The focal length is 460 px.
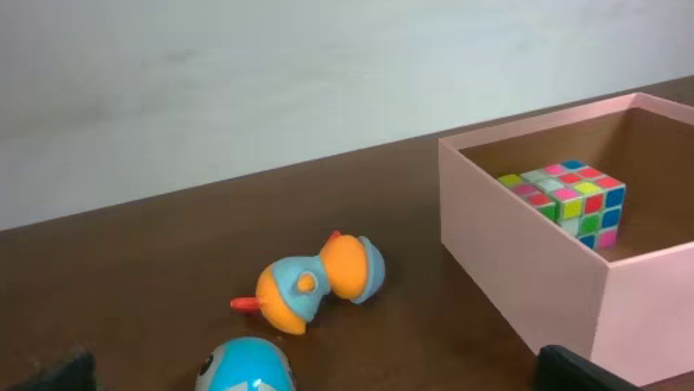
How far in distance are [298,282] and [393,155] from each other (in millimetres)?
328

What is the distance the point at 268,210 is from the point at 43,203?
310 millimetres

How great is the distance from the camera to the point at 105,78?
528mm

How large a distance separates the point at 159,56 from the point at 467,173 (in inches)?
15.54

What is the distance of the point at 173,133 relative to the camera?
0.575 meters

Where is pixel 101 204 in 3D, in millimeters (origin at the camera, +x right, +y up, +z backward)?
(-332, -12, -590)

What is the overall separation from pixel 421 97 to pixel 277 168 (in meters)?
0.221

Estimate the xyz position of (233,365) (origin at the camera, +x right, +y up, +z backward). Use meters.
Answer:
(-0.064, -0.097, -0.251)

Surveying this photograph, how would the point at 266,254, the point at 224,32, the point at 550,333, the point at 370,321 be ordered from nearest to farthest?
1. the point at 550,333
2. the point at 370,321
3. the point at 266,254
4. the point at 224,32

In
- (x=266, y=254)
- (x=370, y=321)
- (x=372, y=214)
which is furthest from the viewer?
(x=372, y=214)

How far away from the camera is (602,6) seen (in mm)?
646

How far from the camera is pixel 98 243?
0.509 metres

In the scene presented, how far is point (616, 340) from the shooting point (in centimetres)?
24.1

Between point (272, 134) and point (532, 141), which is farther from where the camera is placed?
point (272, 134)

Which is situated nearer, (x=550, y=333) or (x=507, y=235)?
(x=550, y=333)

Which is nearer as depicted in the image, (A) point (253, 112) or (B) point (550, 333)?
(B) point (550, 333)

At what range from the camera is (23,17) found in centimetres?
48.1

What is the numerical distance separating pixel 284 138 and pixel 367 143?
0.119 metres

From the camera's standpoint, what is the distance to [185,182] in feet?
1.988

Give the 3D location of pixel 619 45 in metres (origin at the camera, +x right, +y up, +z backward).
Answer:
(0.389, 0.215, -0.677)

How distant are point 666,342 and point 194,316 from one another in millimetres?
330

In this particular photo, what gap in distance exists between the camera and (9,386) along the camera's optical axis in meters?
0.331

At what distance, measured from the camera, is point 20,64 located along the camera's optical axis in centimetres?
49.9
